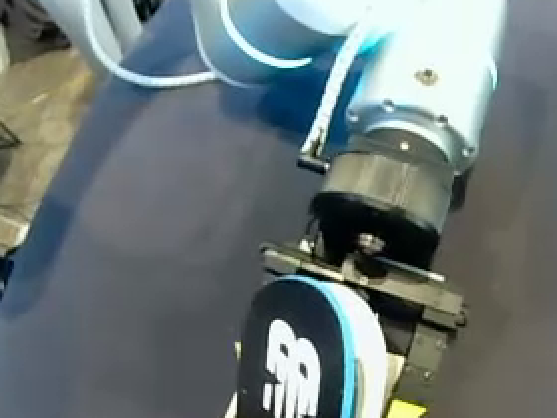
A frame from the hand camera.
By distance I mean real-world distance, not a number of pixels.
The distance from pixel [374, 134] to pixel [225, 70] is 16 cm.
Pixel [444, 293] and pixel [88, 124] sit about 45 cm from each other.
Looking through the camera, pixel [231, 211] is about 36 cm away.
